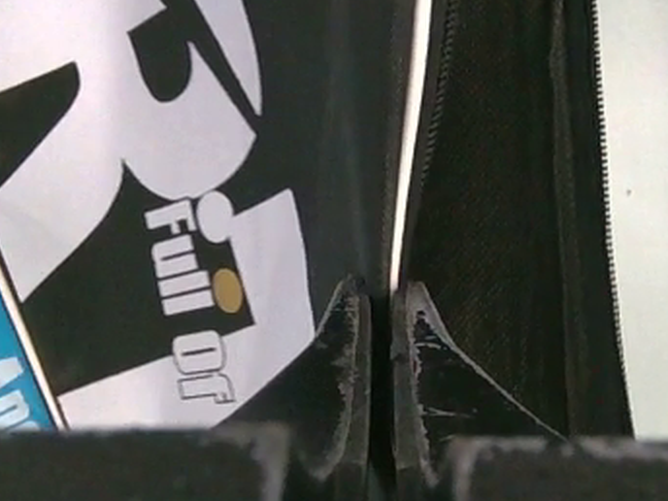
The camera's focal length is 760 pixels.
closer to viewer the point at (659, 208) vs the point at (195, 148)	point at (195, 148)
depth of the point at (123, 204) (centimetres)	24.2
sensor-to-point at (80, 395) distance (centimetres)	25.5
